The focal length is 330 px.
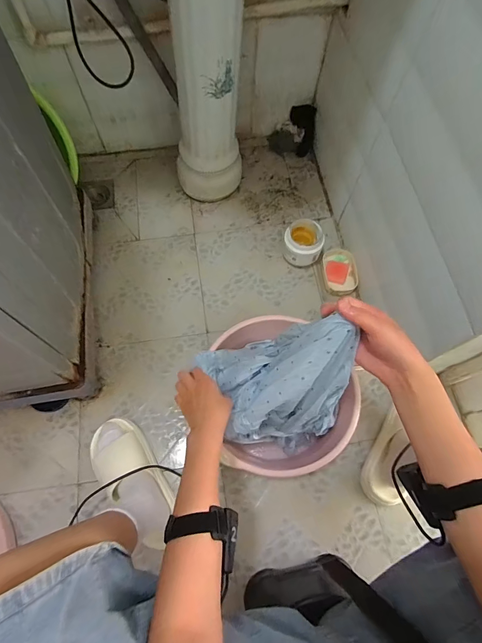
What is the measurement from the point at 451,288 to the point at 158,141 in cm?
91.6

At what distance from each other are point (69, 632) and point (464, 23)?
80.0 cm

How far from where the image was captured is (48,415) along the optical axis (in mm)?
705

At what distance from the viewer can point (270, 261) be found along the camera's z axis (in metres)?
0.906

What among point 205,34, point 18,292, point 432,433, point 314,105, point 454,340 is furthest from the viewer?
point 314,105

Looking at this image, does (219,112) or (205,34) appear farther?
(219,112)

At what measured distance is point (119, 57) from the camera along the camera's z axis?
32.25 inches

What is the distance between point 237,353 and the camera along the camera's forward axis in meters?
0.664

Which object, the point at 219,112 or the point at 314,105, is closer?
the point at 219,112

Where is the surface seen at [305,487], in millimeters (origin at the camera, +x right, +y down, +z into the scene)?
(134, 349, 668)

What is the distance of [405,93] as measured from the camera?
614 millimetres

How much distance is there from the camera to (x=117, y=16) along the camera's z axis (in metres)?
0.735

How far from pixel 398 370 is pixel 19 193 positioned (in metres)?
0.595

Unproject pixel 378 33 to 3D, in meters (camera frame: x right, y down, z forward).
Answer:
(0.262, -0.548, 0.679)

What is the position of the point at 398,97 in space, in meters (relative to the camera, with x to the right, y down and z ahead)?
(0.283, -0.401, 0.631)

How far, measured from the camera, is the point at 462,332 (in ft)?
1.731

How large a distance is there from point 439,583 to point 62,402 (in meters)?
0.728

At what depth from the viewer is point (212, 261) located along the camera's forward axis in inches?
35.31

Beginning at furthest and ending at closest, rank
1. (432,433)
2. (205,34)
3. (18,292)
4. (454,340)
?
(205,34)
(454,340)
(18,292)
(432,433)

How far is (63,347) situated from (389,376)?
1.848ft

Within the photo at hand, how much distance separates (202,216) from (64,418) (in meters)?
0.639

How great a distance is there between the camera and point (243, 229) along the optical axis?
0.951 m

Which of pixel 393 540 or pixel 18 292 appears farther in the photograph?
pixel 393 540
